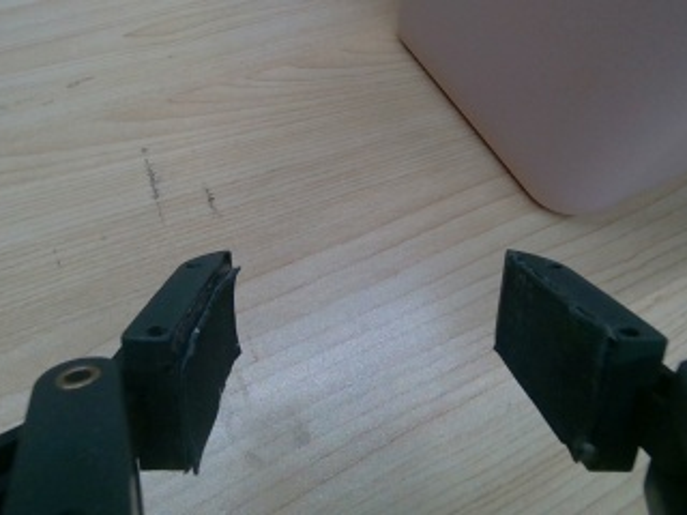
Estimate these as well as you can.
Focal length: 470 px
the spot at (569, 365) compared to the case at (604, 97), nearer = spot at (569, 365)
the spot at (125, 20) depth from viewpoint (centimeters) = 24.3
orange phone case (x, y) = no orange phone case in this image
